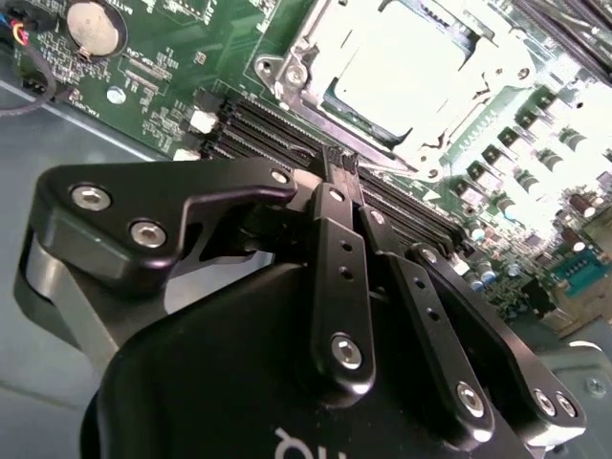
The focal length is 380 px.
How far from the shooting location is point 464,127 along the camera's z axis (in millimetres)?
169

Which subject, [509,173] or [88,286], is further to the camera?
[509,173]

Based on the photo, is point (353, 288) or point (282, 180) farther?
point (282, 180)

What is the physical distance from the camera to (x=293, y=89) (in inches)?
6.40

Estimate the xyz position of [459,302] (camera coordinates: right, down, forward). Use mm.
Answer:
(45, 22, 110)

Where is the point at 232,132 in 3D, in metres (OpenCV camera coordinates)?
(-0.033, -0.044, 0.176)

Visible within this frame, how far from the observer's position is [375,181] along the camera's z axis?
0.187 m

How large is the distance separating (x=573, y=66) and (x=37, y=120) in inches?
8.93

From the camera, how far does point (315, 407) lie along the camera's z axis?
64 millimetres

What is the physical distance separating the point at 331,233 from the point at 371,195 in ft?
0.323

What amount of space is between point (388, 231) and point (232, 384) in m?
0.081

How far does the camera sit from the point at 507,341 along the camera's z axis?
0.329ft

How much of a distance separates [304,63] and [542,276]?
18.5 centimetres

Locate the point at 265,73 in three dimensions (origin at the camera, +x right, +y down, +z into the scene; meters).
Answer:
(-0.017, -0.067, 0.163)

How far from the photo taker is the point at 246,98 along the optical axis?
0.169 meters

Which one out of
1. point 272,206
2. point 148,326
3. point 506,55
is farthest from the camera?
point 506,55

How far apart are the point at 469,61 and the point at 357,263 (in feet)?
0.353

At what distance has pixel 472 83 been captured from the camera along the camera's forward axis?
15.6cm

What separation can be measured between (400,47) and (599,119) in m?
0.100

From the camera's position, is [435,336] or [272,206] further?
[272,206]

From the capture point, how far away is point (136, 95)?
170mm

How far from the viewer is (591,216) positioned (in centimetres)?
19.7

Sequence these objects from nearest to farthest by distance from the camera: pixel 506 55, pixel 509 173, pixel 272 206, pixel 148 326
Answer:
pixel 148 326, pixel 272 206, pixel 506 55, pixel 509 173
